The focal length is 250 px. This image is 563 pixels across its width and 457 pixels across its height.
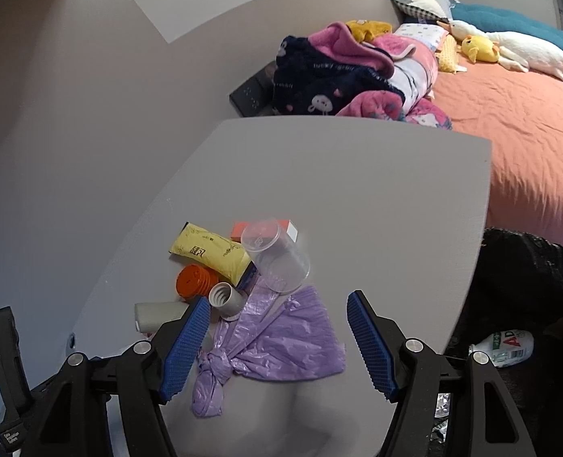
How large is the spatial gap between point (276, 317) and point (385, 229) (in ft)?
0.388

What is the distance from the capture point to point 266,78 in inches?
20.83

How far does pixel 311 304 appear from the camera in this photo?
0.182 metres

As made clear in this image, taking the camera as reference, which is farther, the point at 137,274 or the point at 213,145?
the point at 213,145

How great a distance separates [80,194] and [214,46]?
39.9 cm

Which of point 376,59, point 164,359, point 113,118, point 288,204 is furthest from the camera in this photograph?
point 376,59

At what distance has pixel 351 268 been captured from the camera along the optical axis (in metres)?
0.197

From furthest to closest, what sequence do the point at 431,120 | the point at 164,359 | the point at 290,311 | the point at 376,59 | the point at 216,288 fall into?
the point at 431,120, the point at 376,59, the point at 216,288, the point at 290,311, the point at 164,359

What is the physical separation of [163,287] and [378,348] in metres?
0.282

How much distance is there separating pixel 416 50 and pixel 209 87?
2.024ft

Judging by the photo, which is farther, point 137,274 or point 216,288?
point 137,274

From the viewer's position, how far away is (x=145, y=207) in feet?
1.412

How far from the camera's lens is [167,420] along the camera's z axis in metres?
0.176

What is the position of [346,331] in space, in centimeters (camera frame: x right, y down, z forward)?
(4.9, 7.7, 16.9)

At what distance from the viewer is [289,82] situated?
469 millimetres

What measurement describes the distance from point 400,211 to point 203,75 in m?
0.458

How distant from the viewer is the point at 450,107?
599 millimetres

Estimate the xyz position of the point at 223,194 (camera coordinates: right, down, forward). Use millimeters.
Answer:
(-79, -46, 333)

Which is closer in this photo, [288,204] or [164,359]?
[164,359]

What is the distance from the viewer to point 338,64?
15.79 inches

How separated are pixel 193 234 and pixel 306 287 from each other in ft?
0.528

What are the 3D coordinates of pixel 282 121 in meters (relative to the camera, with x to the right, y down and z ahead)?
(0.002, -0.176, 0.382)

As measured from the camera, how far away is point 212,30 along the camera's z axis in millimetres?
393
